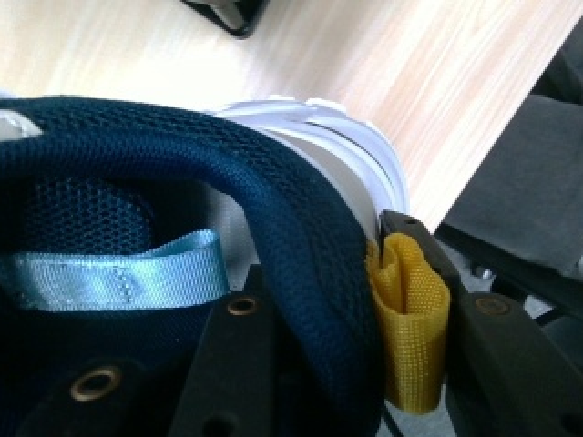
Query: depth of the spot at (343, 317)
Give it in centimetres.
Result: I'd estimate 6.8 cm.
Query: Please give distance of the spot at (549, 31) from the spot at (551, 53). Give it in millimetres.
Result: Approximately 18 mm.
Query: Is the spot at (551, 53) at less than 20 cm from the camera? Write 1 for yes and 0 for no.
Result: 0
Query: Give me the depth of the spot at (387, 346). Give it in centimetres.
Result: It's 7.1 cm away.
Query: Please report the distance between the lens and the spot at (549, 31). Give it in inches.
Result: Approximately 13.0 in.
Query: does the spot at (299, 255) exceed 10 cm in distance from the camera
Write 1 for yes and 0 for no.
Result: 0
